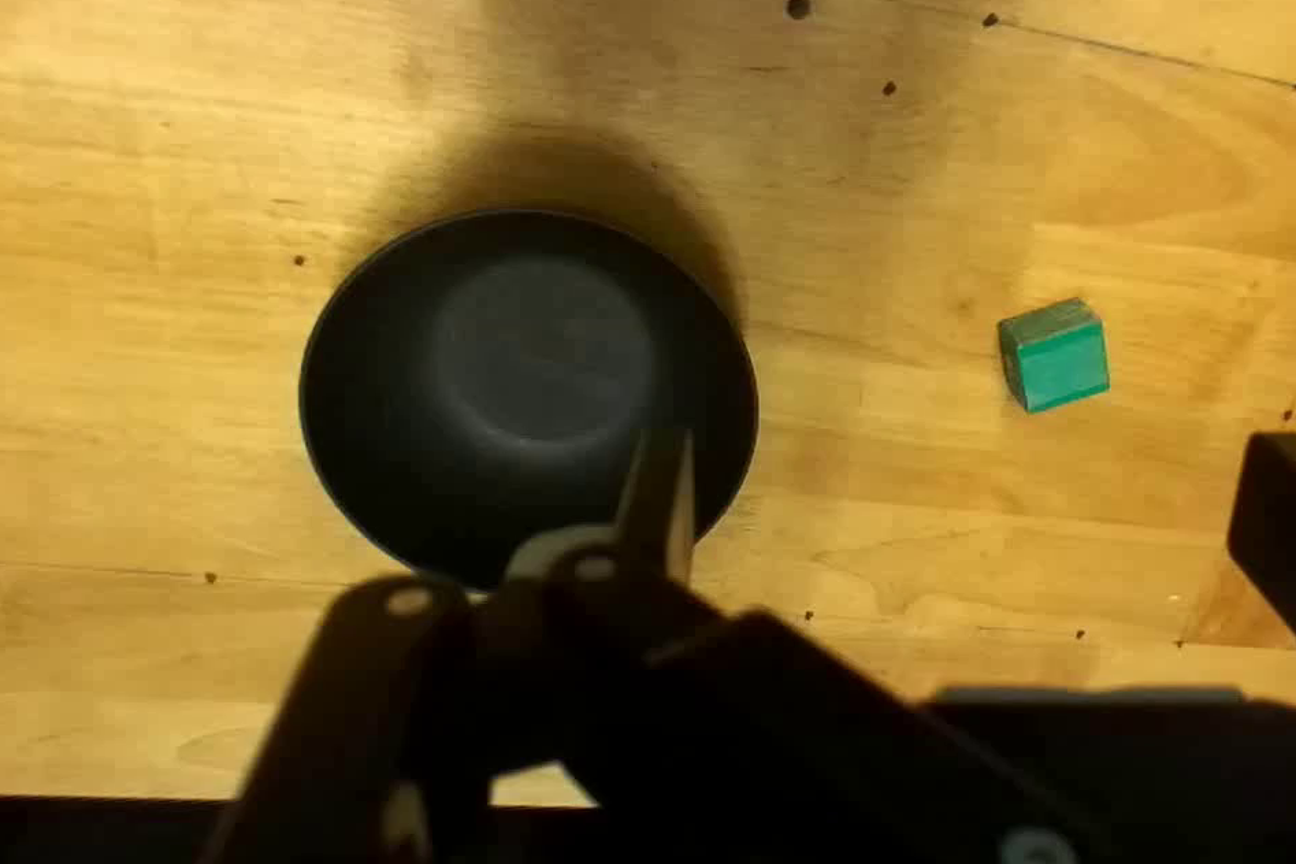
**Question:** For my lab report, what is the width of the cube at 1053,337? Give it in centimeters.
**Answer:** 4 cm.

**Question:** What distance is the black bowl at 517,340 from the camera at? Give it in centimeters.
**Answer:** 43 cm.

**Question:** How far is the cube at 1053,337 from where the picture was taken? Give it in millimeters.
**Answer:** 441 mm.

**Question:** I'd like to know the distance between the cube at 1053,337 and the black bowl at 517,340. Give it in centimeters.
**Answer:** 23 cm.

